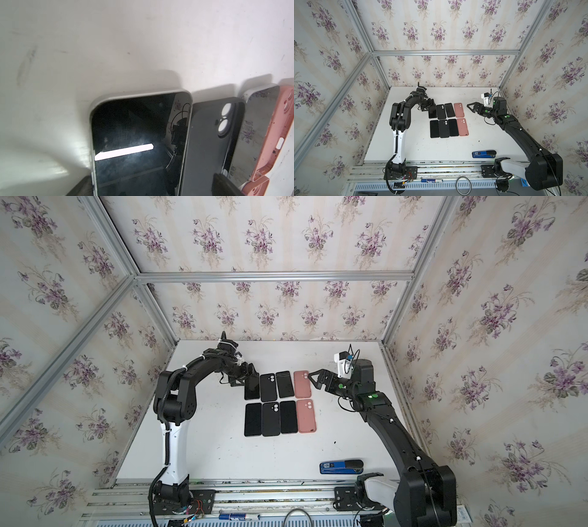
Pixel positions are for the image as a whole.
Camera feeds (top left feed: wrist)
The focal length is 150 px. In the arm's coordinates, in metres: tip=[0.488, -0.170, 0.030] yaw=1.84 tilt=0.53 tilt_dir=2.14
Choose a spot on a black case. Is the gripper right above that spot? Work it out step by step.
Black case: pixel (204, 143)
Where the gripper would land: (144, 167)
Offset right in the picture ≈ 0.066 m
Offset up in the picture ≈ -0.005 m (measured in the arm's xy plane; from this camera angle, the point appears above the landing spot)
Picture right, in the arm's axes = (cos(yaw), sin(yaw)) = (cos(1.84), sin(1.84)) = (-0.266, 0.964)
Picture up, in the arm's axes = (-sin(yaw), cos(yaw)) = (-0.964, -0.266)
Move = offset right · picture right + offset up · picture up = 0.066 · (-0.266, 0.964) + (-0.005) · (-0.964, -0.266) = (-0.013, 0.065) m
Goal = tip + move = (0.488, -0.170) + (-0.013, 0.065) = (0.475, -0.105) m
Distance to move = √((-0.013)² + 0.065²) = 0.066 m
Lined up (within 0.02 m)? 0.066 ≥ 0.02, so no
